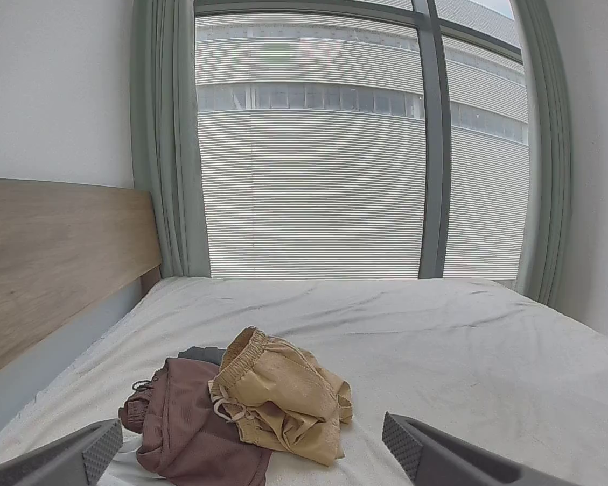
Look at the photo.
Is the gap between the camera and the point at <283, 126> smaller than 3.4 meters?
Yes.
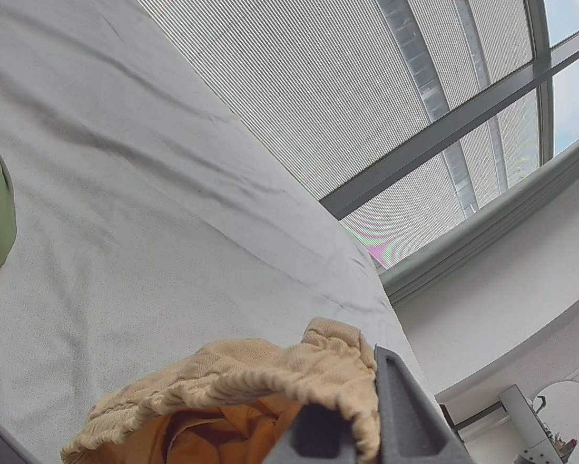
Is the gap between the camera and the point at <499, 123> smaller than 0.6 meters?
No.
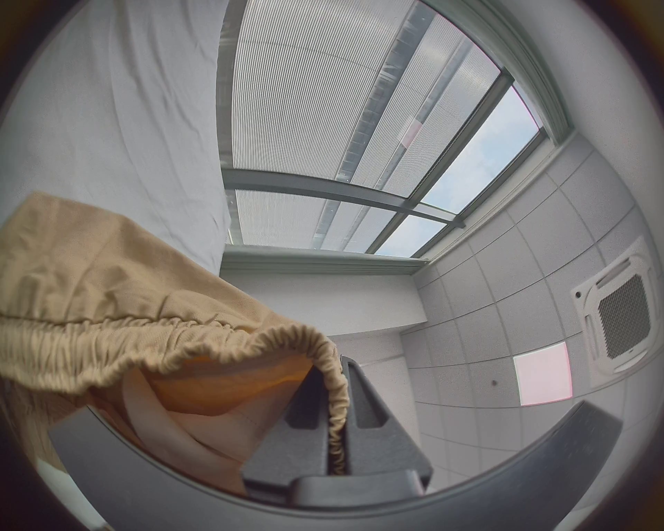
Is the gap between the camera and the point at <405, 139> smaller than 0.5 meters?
No.
